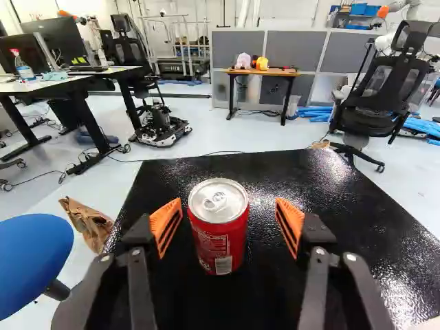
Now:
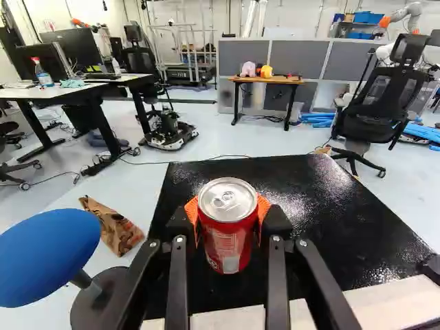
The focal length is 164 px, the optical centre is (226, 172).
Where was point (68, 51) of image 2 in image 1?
[51, 42]
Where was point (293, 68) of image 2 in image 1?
[290, 60]
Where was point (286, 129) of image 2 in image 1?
[283, 124]
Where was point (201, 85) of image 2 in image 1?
[195, 79]
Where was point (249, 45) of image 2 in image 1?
[244, 35]
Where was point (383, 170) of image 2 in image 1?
[382, 164]
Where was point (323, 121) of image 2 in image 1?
[320, 115]
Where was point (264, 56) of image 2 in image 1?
[259, 47]
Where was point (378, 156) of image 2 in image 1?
[377, 150]
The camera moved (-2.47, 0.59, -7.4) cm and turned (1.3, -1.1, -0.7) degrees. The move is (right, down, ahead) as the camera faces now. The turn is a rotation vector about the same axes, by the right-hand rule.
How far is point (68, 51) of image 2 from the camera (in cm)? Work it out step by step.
Same point in image 1: (51, 42)
Lens distortion: too large to triangulate
Depth by eye ≈ 146.7 cm
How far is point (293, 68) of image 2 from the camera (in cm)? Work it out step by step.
Same point in image 1: (290, 60)
Lens distortion: small
Without the rotation = (290, 60) rotated by (-1.3, 1.1, 0.7) degrees = (294, 65)
Disparity in y = 65 - 68 = -3 px, too small to triangulate
Depth by eye ≈ 257.7 cm
